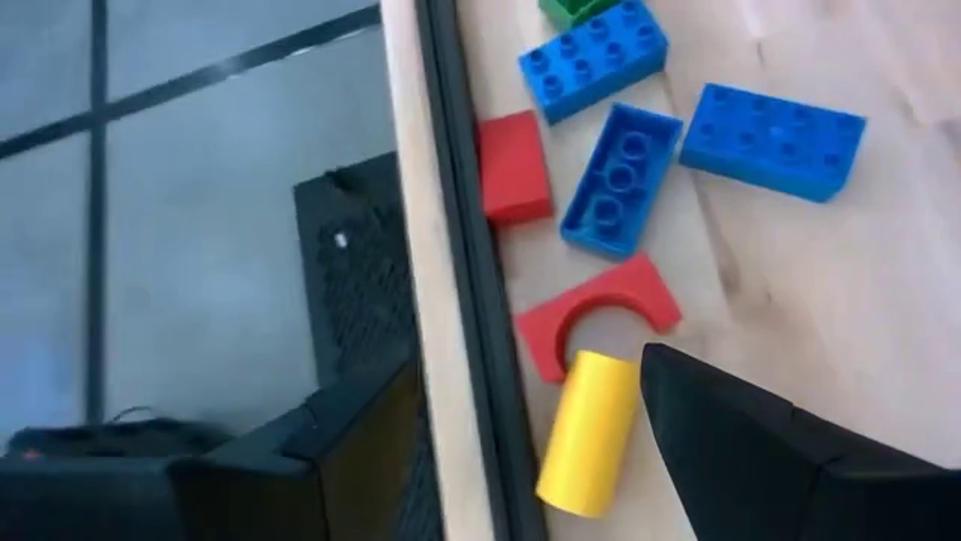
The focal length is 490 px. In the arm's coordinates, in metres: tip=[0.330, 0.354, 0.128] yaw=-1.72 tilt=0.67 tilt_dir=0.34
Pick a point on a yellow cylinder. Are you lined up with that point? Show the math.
Yellow cylinder: pixel (583, 430)
Spot straight below the gripper: (591, 372)
Gap right in the image ≈ -0.004 m
Gap up in the image ≈ -0.022 m
Image right, in the arm's axes = (cos(yaw), sin(yaw)) = (cos(-1.72), sin(-1.72)) = (-0.149, -0.989)
Image up, in the arm's axes = (-sin(yaw), cos(yaw)) = (0.989, -0.149)
Move = gap right × image right + gap up × image up = -0.004 × (-0.149, -0.989) + (-0.022) × (0.989, -0.149) = (-0.021, 0.007) m
New position = tip + move = (0.330, 0.354) + (-0.021, 0.007) = (0.309, 0.361) m
Length of the move = √((-0.021)² + 0.007²) = 0.022 m
Lined up (within 0.02 m)? 0.022 ≥ 0.02, so no
